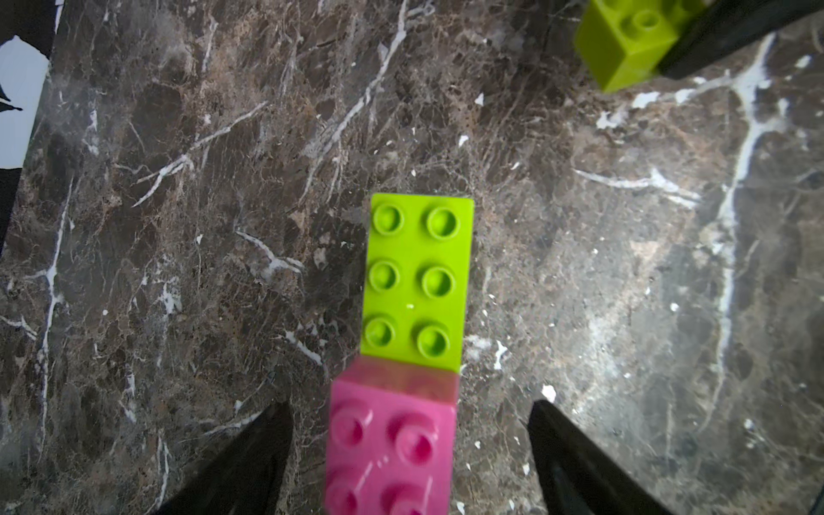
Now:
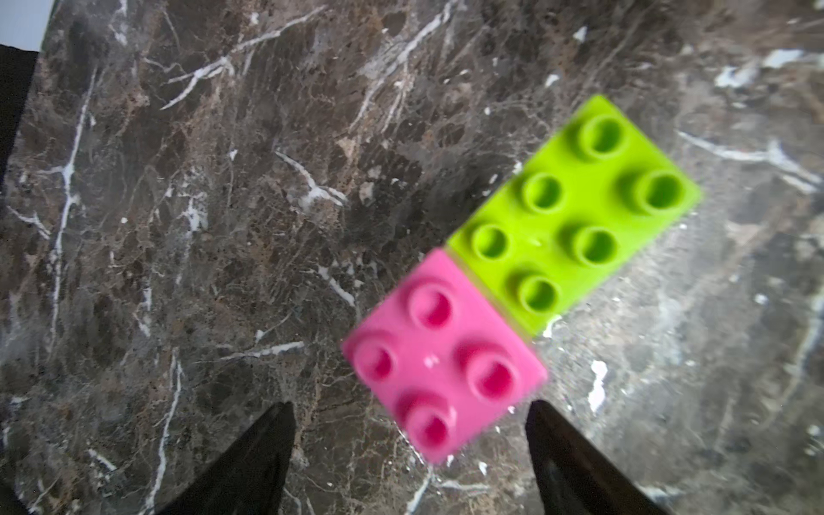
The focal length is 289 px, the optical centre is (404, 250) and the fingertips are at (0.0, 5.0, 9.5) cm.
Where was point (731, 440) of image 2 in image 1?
[679, 444]
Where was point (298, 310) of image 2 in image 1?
[271, 376]
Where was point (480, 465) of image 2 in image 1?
[458, 505]
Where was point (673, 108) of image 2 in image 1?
[567, 151]
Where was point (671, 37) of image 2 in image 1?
[553, 94]
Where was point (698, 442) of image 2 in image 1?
[650, 451]
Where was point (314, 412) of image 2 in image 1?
[297, 475]
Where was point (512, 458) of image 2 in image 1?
[486, 494]
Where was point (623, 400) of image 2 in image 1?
[575, 419]
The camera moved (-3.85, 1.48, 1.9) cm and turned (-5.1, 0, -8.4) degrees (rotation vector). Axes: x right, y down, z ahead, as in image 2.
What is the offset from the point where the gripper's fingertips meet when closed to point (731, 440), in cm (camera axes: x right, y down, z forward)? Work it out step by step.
Same point in image 1: (679, 444)
Lens distortion: small
Without the rotation = (679, 444) rotated by (5.1, 0, 8.4) degrees = (635, 444)
Shift in x = 635 - 731 = -96 px
Pixels from centre = 635 - 404 = 231 px
Depth = (focal length × move right - pixels from centre × move ahead) / shift = (289 × (-3.85) - 231 × 1.9) / (-96) = (-1112.65 - 438.9) / (-96) = -1551.55 / (-96) = 16.2 cm
Right of the camera ≈ 18.4 cm
Down from the camera ≈ 10.0 cm
From the fingertips = (right, down, depth) - fingertips = (18.4, 10.0, 16.2) - (0.0, 5.0, 9.5) = (18.4, 5.0, 6.7) cm
Between the fingers? no
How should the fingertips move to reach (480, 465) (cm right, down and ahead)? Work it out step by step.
Same point in image 1: (458, 505)
Lens distortion: small
Without the rotation = (458, 505) rotated by (5.1, 0, 8.4) degrees = (421, 467)
Shift in x = 421 - 480 = -59 px
Pixels from centre = 421 - 404 = 17 px
Depth = (focal length × move right - pixels from centre × move ahead) / shift = (289 × (-3.85) - 17 × 1.9) / (-59) = (-1112.65 - 32.3) / (-59) = -1144.95 / (-59) = 19.4 cm
Right of the camera ≈ 5.1 cm
Down from the camera ≈ 13.6 cm
From the fingertips = (right, down, depth) - fingertips = (5.1, 13.6, 19.4) - (0.0, 5.0, 9.5) = (5.1, 8.6, 9.9) cm
Between the fingers? no
